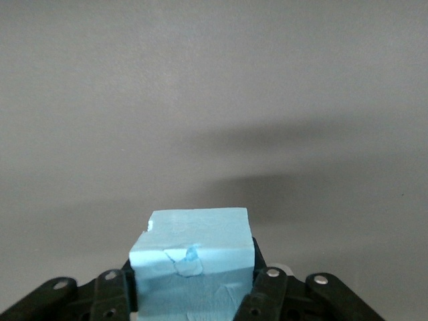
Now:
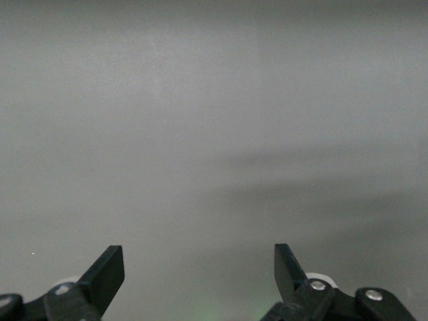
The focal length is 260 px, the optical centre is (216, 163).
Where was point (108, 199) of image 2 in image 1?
hidden
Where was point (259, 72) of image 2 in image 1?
[354, 50]
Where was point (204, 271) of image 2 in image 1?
out of view
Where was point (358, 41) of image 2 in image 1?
out of view
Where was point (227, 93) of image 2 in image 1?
[295, 93]
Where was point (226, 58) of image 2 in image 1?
[292, 28]
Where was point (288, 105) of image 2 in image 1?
[403, 107]
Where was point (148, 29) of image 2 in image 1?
out of view
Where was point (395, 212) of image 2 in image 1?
out of view
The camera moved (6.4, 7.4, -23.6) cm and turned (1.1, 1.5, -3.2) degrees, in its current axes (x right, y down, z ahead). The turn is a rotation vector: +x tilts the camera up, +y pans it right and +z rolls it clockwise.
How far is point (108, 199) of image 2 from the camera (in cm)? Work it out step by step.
In image 1: hidden, so can't triangulate
Depth by eye ≈ 58.9 cm
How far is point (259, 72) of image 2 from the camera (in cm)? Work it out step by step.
In image 1: (354, 50)
Lens distortion: small
Without the rotation = (354, 50) rotated by (-1.1, -1.5, 3.2) degrees = (350, 65)
Shift in x = 350 - 259 = 91 px
Pixels from centre = 350 - 216 = 134 px
Depth = (focal length * move right - pixels from centre * move ahead) / shift = (260 * 6.4 - 134 * (-23.6)) / 91 = (1664 - (-3162.4)) / 91 = 4826.4 / 91 = 53.0 cm
